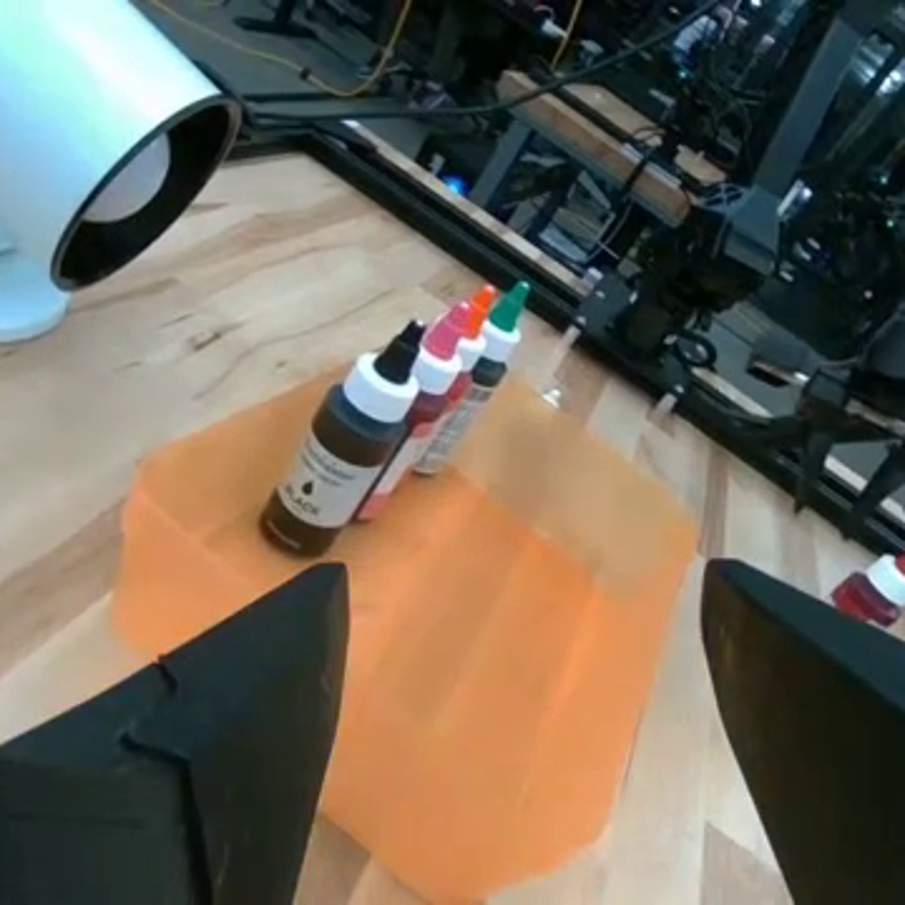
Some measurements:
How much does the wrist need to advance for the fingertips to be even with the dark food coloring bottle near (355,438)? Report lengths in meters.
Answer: 0.219 meters
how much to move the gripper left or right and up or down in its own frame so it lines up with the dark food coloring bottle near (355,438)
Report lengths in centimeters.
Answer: 5.3 centimeters to the left and 5.0 centimeters down
